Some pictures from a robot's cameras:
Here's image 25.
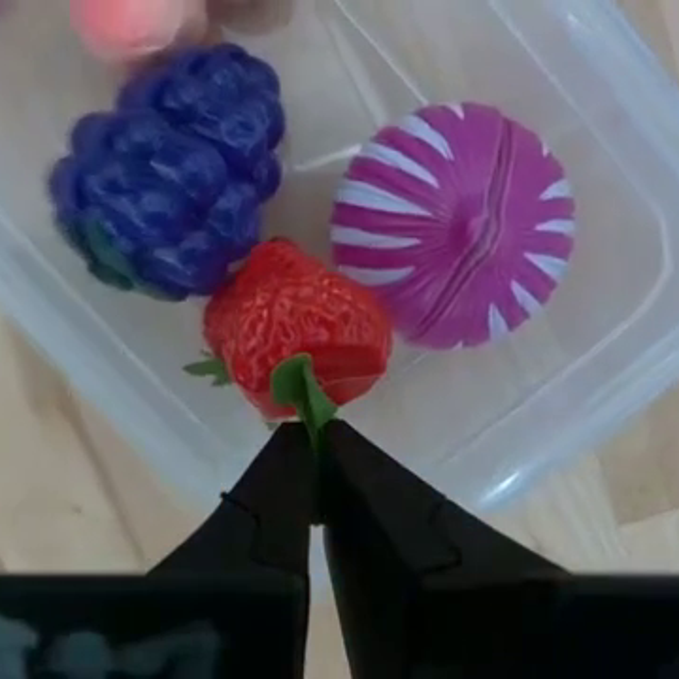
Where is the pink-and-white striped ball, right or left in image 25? right
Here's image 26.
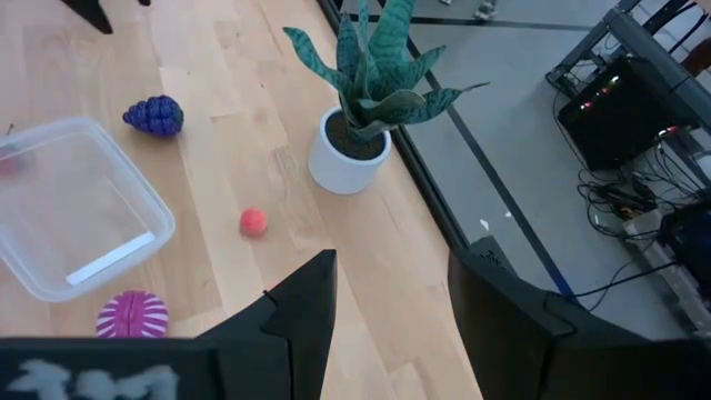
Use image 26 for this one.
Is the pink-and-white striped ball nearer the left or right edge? left
